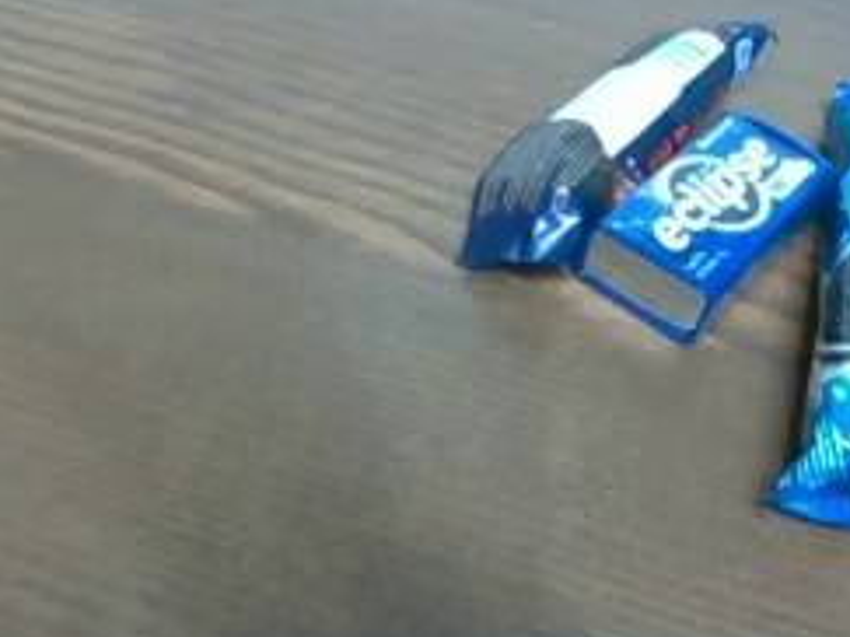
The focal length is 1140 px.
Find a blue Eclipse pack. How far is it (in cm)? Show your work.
Position in the image: (746, 187)
Opposite edges: (658, 173), (749, 265)
Apparent size = √((749 - 658)² + (265 - 173)²) = 129 px
Actual size ≈ 3.6 cm
Depth = focal length · actual size / apparent size = 1140 · 3.6 / 129 = 31.8 cm
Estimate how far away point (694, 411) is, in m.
0.291
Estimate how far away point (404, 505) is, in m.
0.261
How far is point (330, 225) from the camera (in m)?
0.319
